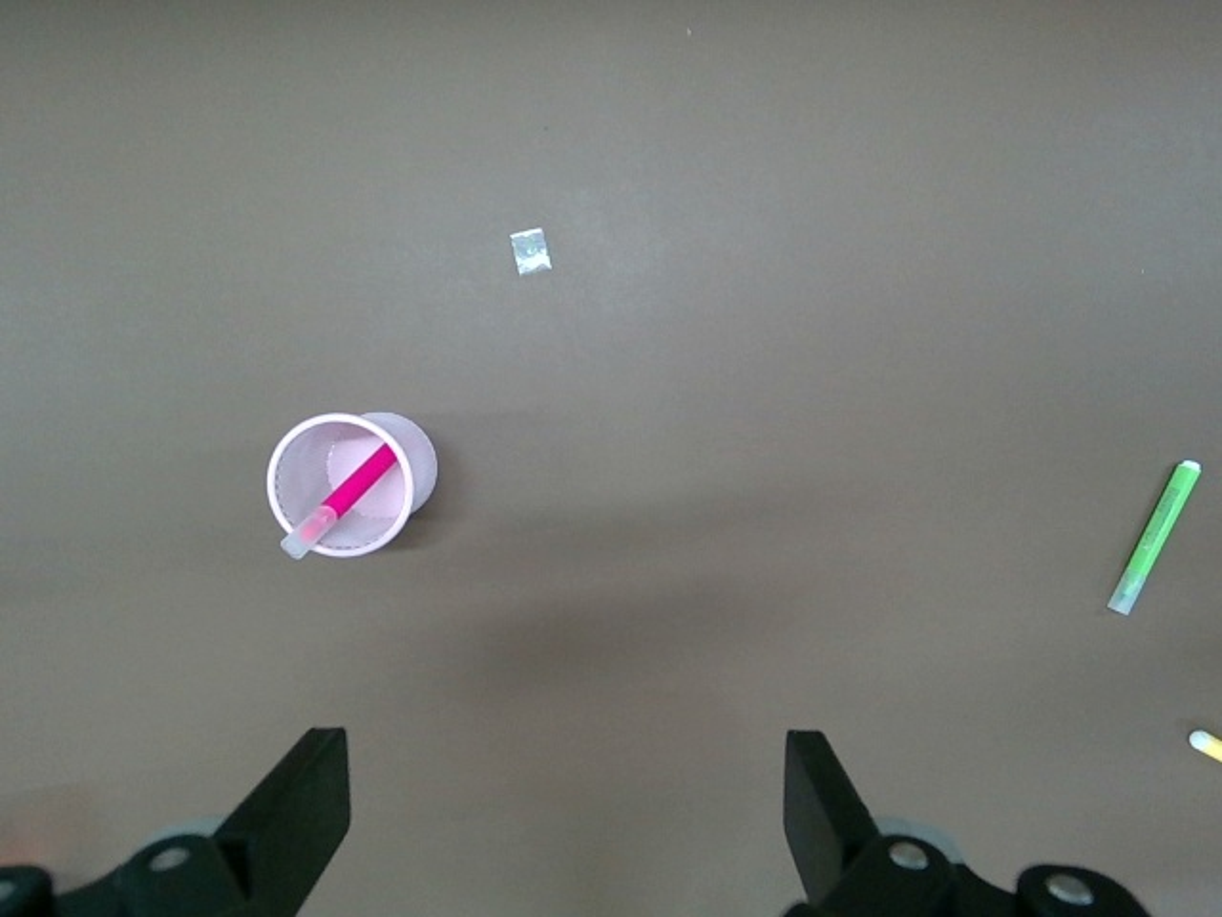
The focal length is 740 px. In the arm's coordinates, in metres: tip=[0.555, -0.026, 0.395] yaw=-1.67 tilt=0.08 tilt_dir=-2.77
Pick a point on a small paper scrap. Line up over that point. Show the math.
Small paper scrap: pixel (531, 256)
Going straight down, the gripper lands at: (584, 466)
Offset right in the image ≈ -0.034 m
Offset up in the image ≈ 0.154 m
Image right, in the arm's axes = (cos(yaw), sin(yaw)) = (cos(-1.67), sin(-1.67)) = (-0.099, -0.995)
Image up, in the arm's axes = (-sin(yaw), cos(yaw)) = (0.995, -0.099)
Move = offset right × image right + offset up × image up = -0.034 × (-0.099, -0.995) + 0.154 × (0.995, -0.099) = (0.157, 0.019) m
New position = tip + move = (0.555, -0.026) + (0.157, 0.019) = (0.712, -0.007) m
Length of the move = √(0.157² + 0.019²) = 0.158 m
Lined up before moving (within 0.02 m)? 0.158 ≥ 0.02, so no
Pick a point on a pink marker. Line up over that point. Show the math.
Pink marker: pixel (379, 463)
Going straight down, the gripper lands at: (584, 466)
Offset right in the image ≈ -0.138 m
Offset up in the image ≈ 0.014 m
Image right, in the arm's axes = (cos(yaw), sin(yaw)) = (cos(-1.67), sin(-1.67)) = (-0.099, -0.995)
Image up, in the arm's axes = (-sin(yaw), cos(yaw)) = (0.995, -0.099)
Move = offset right × image right + offset up × image up = -0.138 × (-0.099, -0.995) + 0.014 × (0.995, -0.099) = (0.028, 0.136) m
New position = tip + move = (0.555, -0.026) + (0.028, 0.136) = (0.583, 0.110) m
Length of the move = √(0.028² + 0.136²) = 0.139 m
Lined up before moving (within 0.02 m)? 0.139 ≥ 0.02, so no
